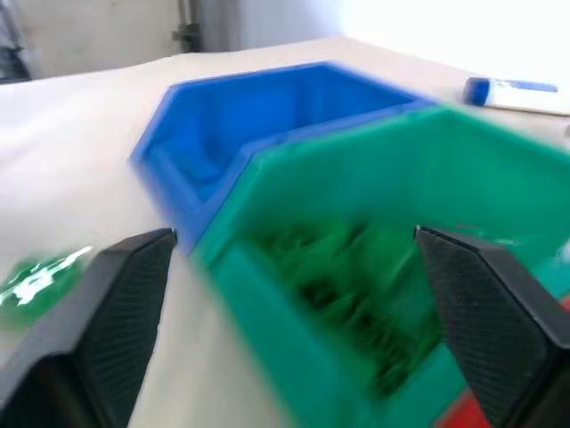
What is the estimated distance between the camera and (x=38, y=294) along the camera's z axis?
0.604 feet

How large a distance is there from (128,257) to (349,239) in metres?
0.137

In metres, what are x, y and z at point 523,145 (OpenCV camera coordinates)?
(0.131, -0.036, 0.189)

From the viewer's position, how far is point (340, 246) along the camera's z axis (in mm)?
184

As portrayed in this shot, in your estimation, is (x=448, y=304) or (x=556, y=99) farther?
(x=556, y=99)

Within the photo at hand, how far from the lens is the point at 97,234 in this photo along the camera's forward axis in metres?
0.241

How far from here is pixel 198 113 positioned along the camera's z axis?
0.265 m

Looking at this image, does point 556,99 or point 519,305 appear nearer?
point 519,305

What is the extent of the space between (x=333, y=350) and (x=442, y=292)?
0.046 meters

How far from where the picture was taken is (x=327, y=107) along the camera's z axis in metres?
0.322

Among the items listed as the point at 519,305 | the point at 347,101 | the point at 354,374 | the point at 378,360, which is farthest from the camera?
the point at 347,101

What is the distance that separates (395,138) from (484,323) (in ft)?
0.513

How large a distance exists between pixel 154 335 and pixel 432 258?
0.072 m

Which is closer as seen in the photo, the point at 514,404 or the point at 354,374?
the point at 514,404

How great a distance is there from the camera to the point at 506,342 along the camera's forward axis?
6.3 cm

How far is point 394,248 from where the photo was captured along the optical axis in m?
0.196

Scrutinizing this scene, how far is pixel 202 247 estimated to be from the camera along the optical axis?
173 millimetres

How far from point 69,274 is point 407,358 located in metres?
0.178

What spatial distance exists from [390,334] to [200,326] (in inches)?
3.82

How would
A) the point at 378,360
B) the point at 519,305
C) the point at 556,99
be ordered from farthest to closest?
the point at 556,99
the point at 378,360
the point at 519,305

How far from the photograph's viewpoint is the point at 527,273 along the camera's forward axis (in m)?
0.067

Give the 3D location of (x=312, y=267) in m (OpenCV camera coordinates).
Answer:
(0.015, 0.026, 0.170)

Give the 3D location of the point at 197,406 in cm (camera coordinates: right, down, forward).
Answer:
(-3.7, 8.5, 15.4)
